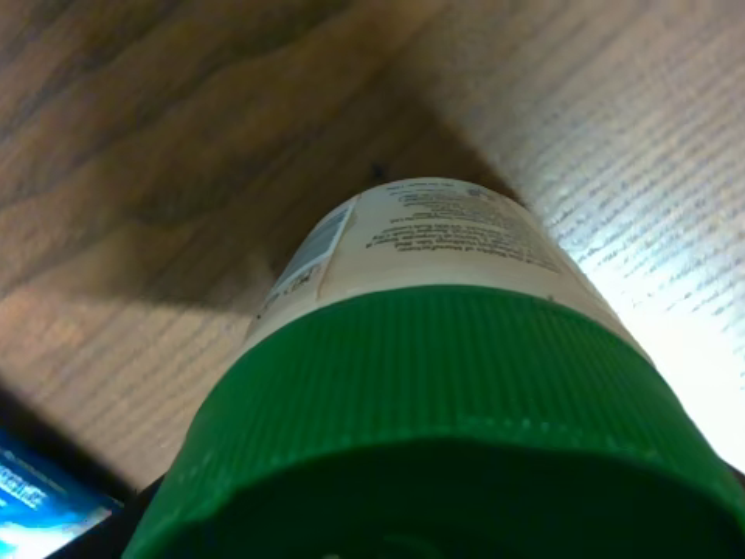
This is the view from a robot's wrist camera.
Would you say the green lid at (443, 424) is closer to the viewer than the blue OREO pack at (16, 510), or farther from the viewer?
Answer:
closer
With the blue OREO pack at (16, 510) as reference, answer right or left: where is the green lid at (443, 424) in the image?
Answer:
right
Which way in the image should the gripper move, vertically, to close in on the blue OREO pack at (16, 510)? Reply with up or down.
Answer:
down
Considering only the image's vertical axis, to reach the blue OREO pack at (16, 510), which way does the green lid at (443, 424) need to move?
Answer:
down
